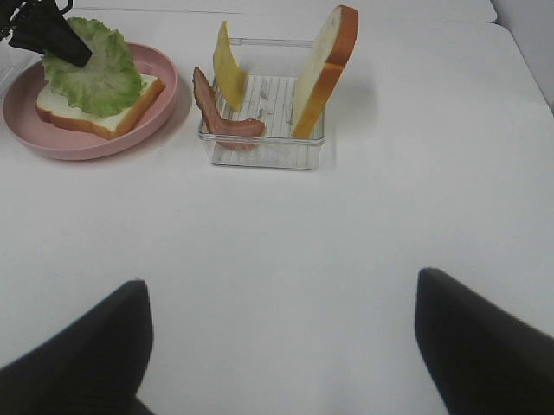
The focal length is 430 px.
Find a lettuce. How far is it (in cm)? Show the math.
Pixel: (105, 86)
Edge pixels: (70, 106), (120, 33)
Apparent span = √((120 - 70)² + (106 - 33)²) = 88 px
Actual span ≈ 10.1 cm
Distance from the camera = focal length · actual span / apparent span = 430 · 10.1 / 88 = 49.4 cm
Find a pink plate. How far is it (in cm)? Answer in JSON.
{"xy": [53, 142], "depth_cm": 50.0}
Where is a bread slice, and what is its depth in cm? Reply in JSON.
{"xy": [333, 43], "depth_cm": 42.4}
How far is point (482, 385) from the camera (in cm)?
8.8
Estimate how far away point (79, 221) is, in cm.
43.5
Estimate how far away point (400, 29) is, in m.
0.662
